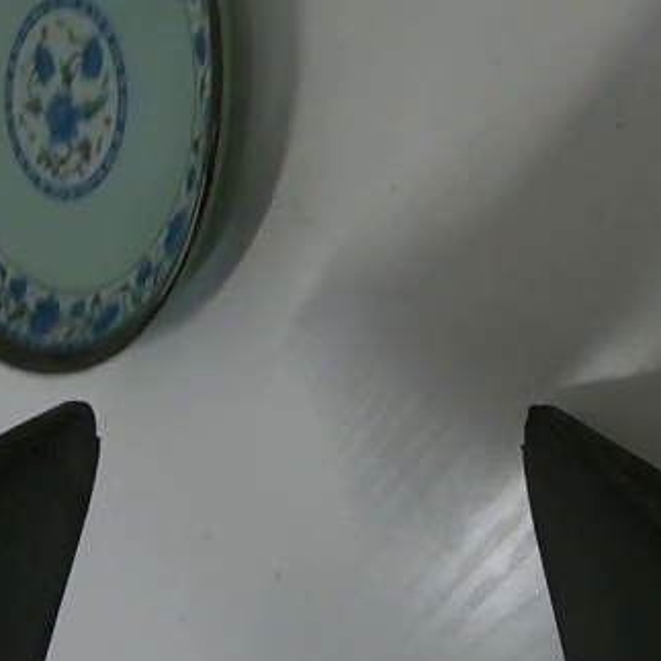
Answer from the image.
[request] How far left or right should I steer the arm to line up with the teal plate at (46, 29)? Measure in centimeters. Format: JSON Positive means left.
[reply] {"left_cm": 7.4}
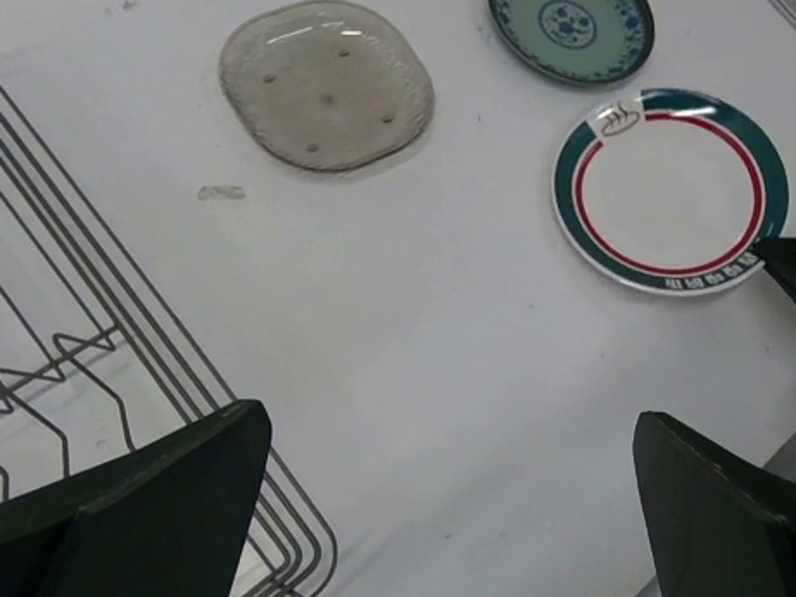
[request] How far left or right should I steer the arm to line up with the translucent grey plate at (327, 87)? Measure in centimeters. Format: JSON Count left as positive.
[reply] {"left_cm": 10.8}
